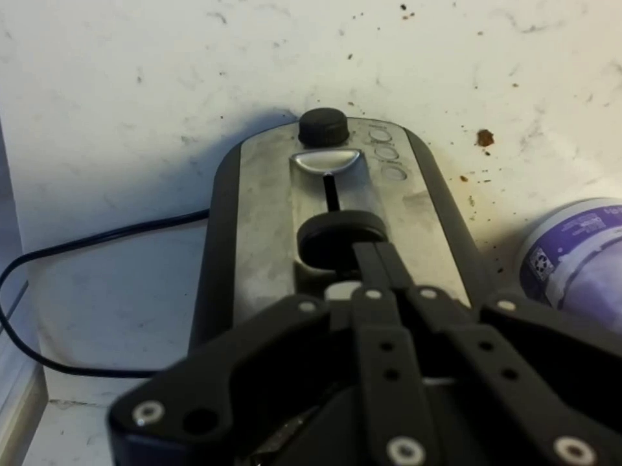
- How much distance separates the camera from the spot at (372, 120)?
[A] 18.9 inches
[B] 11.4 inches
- B
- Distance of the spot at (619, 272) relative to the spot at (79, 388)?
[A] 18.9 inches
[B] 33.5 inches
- A
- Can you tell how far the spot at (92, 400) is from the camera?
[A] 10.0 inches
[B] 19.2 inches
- B
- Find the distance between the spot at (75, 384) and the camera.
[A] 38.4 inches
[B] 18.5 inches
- B
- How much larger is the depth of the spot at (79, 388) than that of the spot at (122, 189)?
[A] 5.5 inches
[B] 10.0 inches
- A
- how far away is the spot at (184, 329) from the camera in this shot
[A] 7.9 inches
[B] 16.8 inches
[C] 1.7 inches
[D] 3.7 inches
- B
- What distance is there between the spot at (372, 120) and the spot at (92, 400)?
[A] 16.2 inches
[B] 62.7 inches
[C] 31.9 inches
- A
